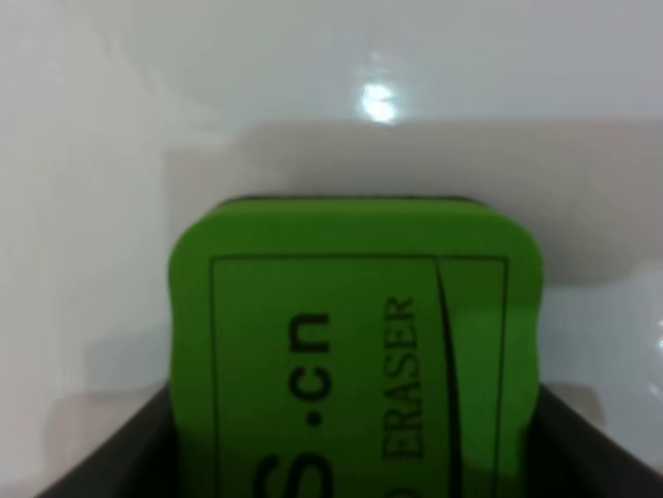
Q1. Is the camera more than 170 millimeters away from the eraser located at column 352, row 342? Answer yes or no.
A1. no

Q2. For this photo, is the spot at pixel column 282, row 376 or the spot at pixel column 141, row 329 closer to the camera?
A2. The spot at pixel column 282, row 376, I think.

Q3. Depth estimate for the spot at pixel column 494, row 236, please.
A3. Somewhere near 92 millimeters.

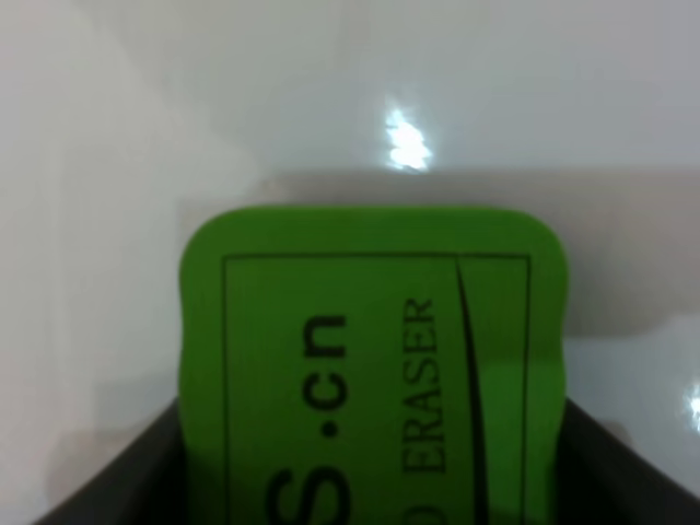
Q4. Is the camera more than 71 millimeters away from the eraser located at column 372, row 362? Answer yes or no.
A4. yes

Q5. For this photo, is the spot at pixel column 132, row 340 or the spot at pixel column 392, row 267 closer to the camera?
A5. The spot at pixel column 392, row 267, I think.

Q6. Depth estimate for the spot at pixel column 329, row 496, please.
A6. Somewhere near 98 millimeters.

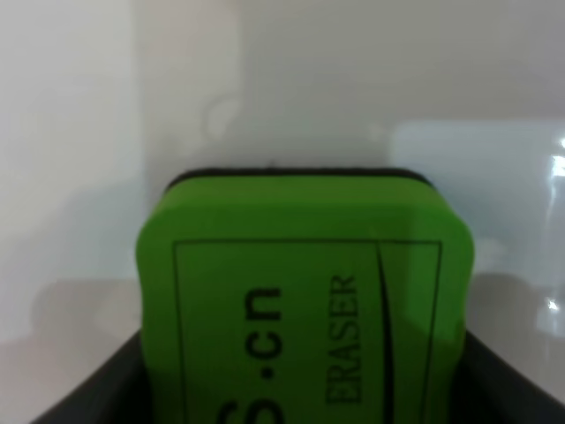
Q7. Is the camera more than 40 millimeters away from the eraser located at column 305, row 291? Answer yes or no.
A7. yes

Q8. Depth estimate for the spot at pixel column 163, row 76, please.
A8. Somewhere near 96 millimeters.

